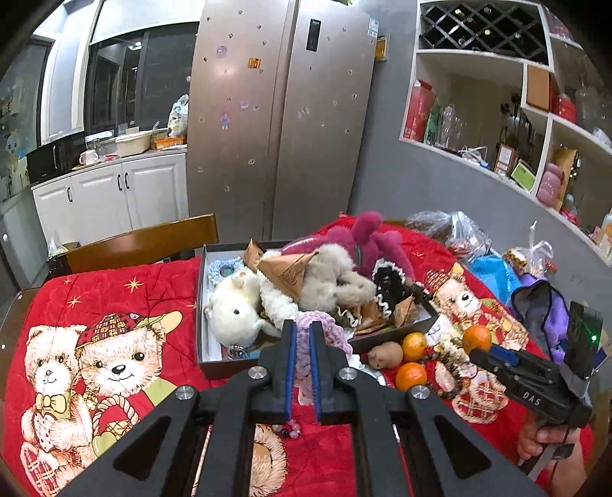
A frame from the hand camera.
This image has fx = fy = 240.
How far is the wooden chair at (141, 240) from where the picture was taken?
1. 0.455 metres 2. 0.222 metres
1
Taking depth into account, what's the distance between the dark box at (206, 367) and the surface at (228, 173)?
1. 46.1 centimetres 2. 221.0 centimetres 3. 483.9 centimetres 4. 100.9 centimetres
4
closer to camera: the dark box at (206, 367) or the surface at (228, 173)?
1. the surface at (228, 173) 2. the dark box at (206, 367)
2
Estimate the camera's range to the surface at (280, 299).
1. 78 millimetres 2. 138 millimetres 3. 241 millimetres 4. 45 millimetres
3
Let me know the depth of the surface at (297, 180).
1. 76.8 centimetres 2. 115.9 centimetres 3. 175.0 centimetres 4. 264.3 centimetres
2
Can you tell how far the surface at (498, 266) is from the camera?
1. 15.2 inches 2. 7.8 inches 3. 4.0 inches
1
